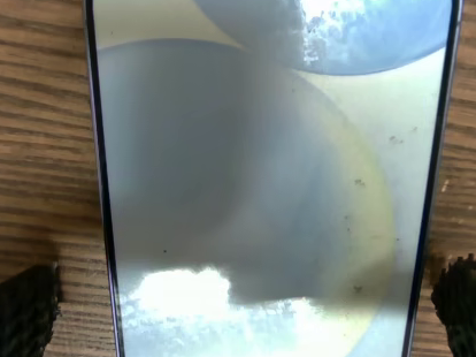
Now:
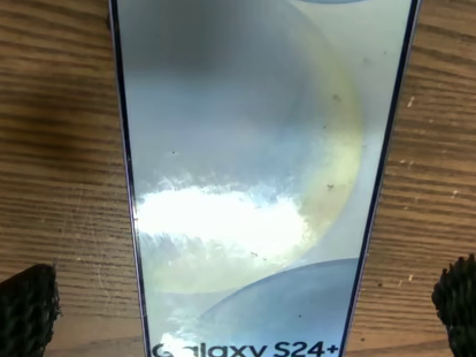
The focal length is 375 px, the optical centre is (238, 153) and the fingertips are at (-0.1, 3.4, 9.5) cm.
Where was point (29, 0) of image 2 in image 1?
[2, 77]
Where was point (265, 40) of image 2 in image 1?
[272, 119]
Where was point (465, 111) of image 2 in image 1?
out of view
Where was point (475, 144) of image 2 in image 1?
out of view
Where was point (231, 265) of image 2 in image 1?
out of view
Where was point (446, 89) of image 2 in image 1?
out of view
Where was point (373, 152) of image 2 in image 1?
[407, 251]
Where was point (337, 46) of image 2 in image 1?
[358, 123]
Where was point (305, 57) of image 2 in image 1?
[320, 137]
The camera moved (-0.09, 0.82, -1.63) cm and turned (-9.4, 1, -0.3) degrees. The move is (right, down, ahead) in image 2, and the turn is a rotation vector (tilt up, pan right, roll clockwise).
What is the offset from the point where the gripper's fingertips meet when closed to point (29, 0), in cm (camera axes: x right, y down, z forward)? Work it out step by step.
Match in image 1: (2, 77)
Lens distortion: small
Without the rotation = (2, 77) rotated by (9.4, -1, 0.3) degrees = (-19, 7)
Shift in x = -19 - 29 = -48 px
Pixels from centre = -19 - 238 = -257 px
Depth = (focal length · move right - pixels from centre · move ahead) / shift = (375 · (-0.09) - (-257) · (-1.63)) / (-48) = (-33.75 - 418.91) / (-48) = -452.66 / (-48) = 9.4 cm
Right of the camera = (x - centre x) · depth / focal length = (29 - 238) · 9.4 / 375 = -5.2 cm
Down from the camera = (y - centre y) · depth / focal length = (0 - 153) · 9.4 / 375 = -3.8 cm
From the fingertips = (right, down, depth) - fingertips = (-5.2, -3.8, 9.4) - (-0.1, 3.4, 9.5) = (-5.1, -7.2, -0.1) cm
Is that point where the fingertips would close? no
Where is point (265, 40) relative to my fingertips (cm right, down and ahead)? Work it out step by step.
Match in image 1: (272, 119)
Lens distortion: small
Without the rotation = (272, 119) rotated by (9.4, -1, 0.3) degrees = (267, 56)
Shift in y = 56 - 40 = 16 px
Pixels from centre = 56 - 153 = -97 px
Depth = (focal length · move down - pixels from centre · move ahead) / shift = (375 · 0.82 - (-97) · (-1.63)) / 16 = (307.5 - 158.11) / 16 = 149.39 / 16 = 9.3 cm
Right of the camera = (x - centre x) · depth / focal length = (265 - 238) · 9.3 / 375 = 0.7 cm
Down from the camera = (y - centre y) · depth / focal length = (40 - 153) · 9.3 / 375 = -2.8 cm
From the fingertips = (right, down, depth) - fingertips = (0.7, -2.8, 9.3) - (-0.1, 3.4, 9.5) = (0.8, -6.2, -0.2) cm
Is that point where the fingertips would close? no
